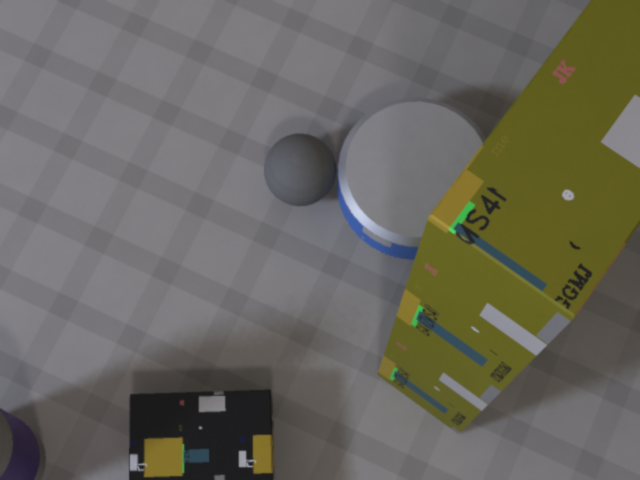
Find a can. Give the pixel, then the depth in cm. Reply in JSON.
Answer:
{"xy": [402, 170], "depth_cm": 65.0}

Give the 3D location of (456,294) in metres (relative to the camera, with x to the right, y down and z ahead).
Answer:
(0.048, 0.019, 0.425)

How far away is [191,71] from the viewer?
27.67 inches

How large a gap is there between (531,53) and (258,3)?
0.163 meters

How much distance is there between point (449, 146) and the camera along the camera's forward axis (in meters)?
0.654

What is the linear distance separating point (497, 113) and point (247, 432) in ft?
0.768

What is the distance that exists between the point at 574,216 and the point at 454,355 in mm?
144

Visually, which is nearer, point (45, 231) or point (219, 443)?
point (219, 443)

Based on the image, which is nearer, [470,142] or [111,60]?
[470,142]

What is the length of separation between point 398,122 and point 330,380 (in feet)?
0.473

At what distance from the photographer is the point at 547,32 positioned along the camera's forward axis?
71.2 cm

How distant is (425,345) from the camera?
52.2 cm

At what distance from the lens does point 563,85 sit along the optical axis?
0.384 meters

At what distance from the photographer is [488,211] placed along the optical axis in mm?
373

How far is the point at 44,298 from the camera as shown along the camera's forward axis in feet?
2.183

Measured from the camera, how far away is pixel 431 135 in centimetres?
65.6

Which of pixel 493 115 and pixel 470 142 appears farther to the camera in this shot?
pixel 493 115

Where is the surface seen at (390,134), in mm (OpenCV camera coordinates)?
(38, -57, 656)
